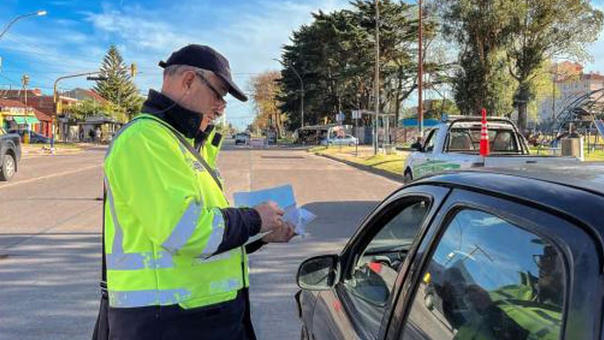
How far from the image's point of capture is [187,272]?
85.0 inches

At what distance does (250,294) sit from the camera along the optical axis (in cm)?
582

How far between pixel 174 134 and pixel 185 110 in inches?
4.7

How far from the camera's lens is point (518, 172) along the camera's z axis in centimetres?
183

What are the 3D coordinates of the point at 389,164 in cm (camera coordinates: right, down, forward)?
(349, -22, 2466)

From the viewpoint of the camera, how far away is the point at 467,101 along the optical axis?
43319mm

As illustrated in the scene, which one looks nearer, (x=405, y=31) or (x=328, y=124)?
(x=405, y=31)

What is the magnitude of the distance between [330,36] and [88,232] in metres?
51.8

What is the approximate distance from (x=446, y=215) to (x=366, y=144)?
60748mm

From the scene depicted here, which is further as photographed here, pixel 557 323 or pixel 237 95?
pixel 237 95

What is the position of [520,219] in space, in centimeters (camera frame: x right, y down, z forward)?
(52, 12, 147)

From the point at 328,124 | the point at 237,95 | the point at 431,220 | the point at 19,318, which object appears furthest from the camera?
the point at 328,124

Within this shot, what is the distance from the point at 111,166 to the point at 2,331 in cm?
340

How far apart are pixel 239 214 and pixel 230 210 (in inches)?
1.4

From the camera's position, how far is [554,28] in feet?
137

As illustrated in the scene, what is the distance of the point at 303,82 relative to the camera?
70689 mm

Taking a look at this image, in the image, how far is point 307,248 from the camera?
798 centimetres

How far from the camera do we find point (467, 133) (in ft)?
39.8

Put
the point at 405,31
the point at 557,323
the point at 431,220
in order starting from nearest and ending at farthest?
1. the point at 557,323
2. the point at 431,220
3. the point at 405,31

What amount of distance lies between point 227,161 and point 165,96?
28174mm

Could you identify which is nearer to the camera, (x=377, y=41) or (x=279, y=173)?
(x=279, y=173)

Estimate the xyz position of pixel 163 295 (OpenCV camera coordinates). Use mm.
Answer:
(-473, 429, 2129)

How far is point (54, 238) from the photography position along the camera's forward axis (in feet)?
28.5
